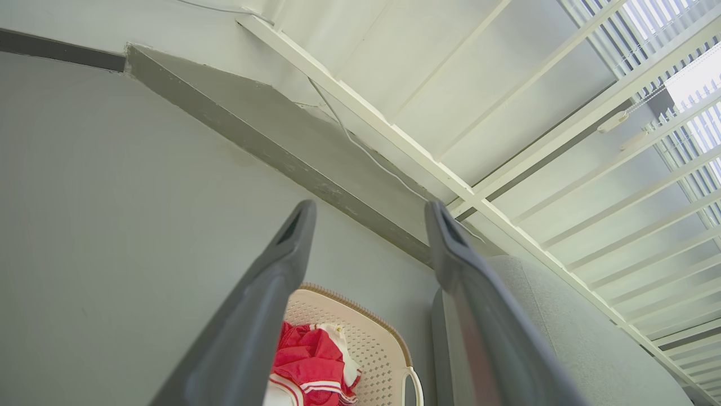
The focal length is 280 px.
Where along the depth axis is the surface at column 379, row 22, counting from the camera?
The estimated depth of the surface at column 379, row 22 from the camera is 25.3 in.

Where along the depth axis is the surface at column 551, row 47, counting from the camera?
The estimated depth of the surface at column 551, row 47 from the camera is 31.5 in.

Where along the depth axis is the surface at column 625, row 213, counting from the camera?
The estimated depth of the surface at column 625, row 213 from the camera is 37.5 in.

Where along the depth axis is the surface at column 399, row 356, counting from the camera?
The estimated depth of the surface at column 399, row 356 from the camera is 19.3 in.

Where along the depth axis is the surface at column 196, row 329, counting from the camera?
The estimated depth of the surface at column 196, row 329 from the camera is 16.9 in.

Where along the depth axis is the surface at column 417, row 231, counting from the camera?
The estimated depth of the surface at column 417, row 231 from the camera is 35.5 in.

